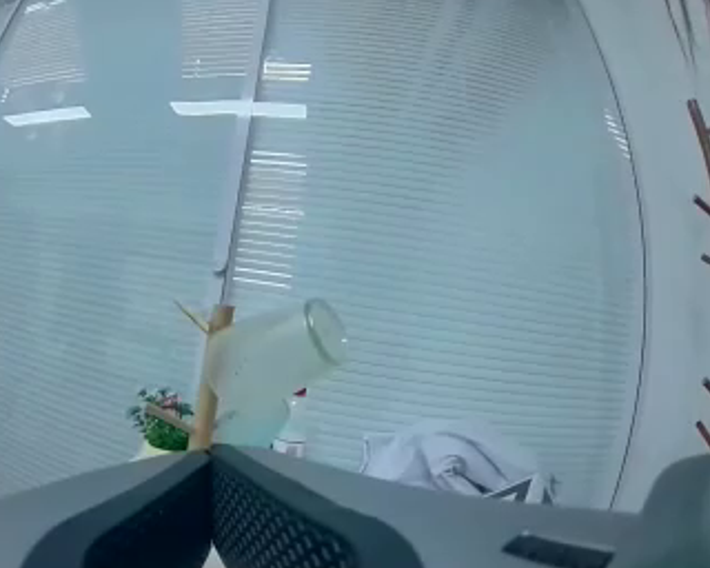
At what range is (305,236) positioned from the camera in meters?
0.72

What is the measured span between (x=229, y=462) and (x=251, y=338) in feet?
0.52

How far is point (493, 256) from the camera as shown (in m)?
0.79

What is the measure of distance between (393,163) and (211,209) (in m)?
0.43

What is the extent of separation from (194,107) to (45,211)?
0.49 m

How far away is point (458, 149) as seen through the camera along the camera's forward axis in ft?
2.67

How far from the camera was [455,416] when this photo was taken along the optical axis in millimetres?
737

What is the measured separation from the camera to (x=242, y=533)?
8.0 centimetres

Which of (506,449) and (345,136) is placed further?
(345,136)

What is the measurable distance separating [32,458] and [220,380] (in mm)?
825

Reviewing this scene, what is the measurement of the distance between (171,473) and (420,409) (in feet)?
2.32

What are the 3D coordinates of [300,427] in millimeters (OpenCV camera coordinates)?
(-87, 264, 593)

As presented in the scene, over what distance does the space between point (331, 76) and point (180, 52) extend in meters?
0.43

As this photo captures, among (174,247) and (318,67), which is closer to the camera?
(174,247)

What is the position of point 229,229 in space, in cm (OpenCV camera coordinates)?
(-26.1, -11.9, 67.6)

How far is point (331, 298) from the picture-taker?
0.72 metres

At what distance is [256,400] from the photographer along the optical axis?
0.825 feet

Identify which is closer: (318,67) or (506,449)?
(506,449)

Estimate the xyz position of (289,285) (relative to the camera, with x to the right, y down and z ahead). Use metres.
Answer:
(-0.136, 0.003, 0.709)

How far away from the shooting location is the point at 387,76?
811mm

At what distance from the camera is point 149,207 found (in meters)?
0.66
